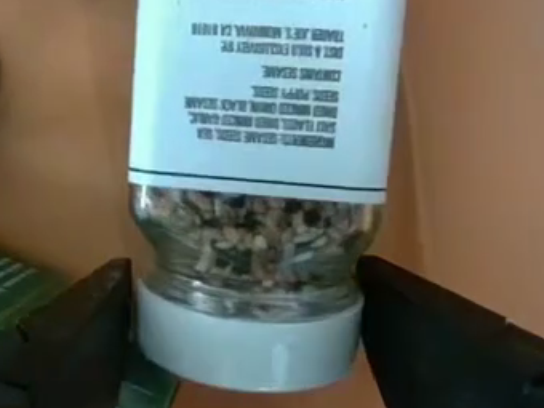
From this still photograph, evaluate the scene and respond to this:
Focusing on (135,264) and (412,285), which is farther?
(135,264)

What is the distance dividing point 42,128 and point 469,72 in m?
0.102

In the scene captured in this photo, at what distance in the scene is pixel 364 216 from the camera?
0.088 meters

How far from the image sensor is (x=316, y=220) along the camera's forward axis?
0.279 ft

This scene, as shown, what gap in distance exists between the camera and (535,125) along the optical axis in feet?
0.412

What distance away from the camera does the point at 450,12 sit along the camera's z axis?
12.1cm

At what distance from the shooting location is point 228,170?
0.082 meters

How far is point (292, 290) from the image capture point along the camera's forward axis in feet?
0.290

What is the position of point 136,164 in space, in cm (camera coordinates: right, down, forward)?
(-2.2, -0.7, 8.4)

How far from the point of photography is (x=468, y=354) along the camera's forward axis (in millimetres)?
75

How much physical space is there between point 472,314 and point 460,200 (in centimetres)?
5.0

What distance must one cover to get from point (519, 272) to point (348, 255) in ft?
0.198

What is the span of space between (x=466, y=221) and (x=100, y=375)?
9.0 centimetres

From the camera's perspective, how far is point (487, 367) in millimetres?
72

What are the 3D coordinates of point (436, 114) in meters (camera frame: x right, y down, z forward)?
(0.037, -0.021, 0.125)

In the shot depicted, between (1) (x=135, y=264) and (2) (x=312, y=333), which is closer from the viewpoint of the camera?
(2) (x=312, y=333)

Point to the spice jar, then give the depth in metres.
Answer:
(268,135), 0.081 metres
